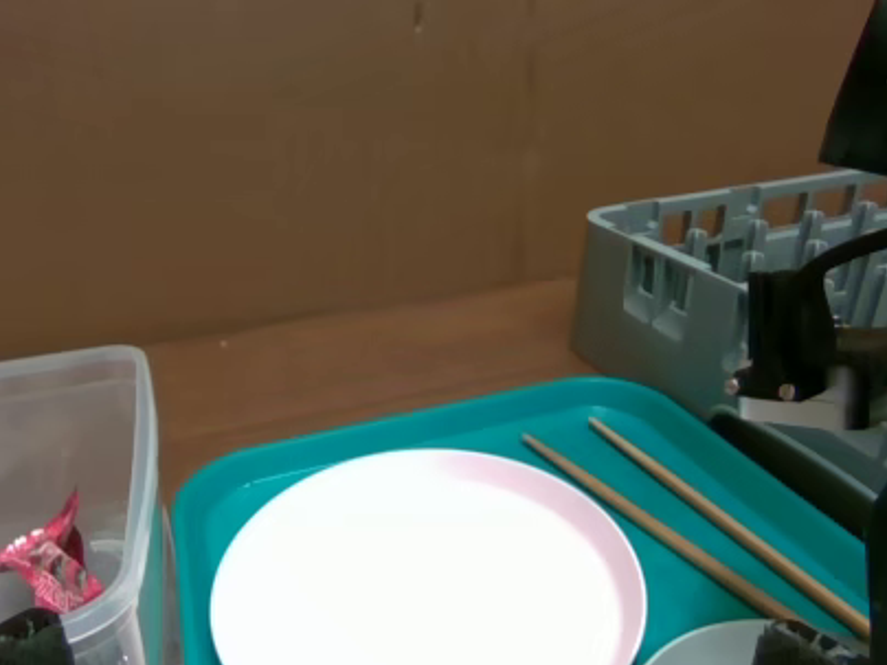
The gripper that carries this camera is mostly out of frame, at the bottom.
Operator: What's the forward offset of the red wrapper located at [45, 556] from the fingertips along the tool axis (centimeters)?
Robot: roughly 15.3cm
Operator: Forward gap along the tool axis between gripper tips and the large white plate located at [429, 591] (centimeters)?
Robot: roughly 18.1cm
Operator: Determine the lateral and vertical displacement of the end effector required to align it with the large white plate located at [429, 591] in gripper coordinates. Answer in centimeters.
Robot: right: 0.7cm, then down: 14.9cm
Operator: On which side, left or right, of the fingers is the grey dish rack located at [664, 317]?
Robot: right
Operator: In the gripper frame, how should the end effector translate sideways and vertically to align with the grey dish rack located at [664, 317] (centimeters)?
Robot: right: 15.7cm, then down: 7.9cm
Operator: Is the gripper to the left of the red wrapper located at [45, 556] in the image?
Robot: no
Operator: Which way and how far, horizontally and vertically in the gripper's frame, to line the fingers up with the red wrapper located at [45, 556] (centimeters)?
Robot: left: 14.6cm, then down: 10.7cm
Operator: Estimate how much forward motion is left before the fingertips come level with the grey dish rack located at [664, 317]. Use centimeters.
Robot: roughly 35.5cm
